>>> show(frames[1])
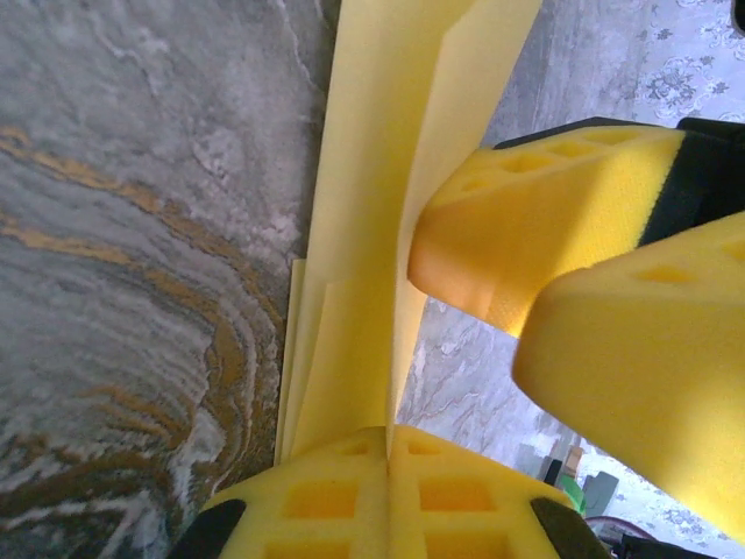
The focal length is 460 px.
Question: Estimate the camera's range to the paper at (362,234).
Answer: 7.7 centimetres.

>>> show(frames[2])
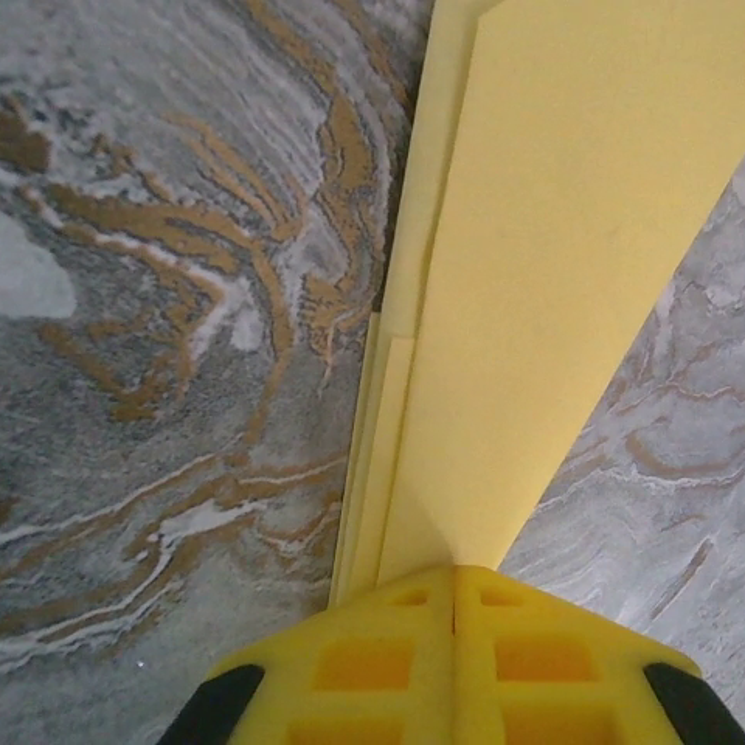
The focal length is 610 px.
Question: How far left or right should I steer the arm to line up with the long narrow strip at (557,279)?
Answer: 1.6 centimetres right.

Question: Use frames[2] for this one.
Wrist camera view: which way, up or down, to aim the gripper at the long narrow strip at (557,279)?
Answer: Up.

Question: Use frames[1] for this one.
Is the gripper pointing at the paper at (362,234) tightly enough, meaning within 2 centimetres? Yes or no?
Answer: No.

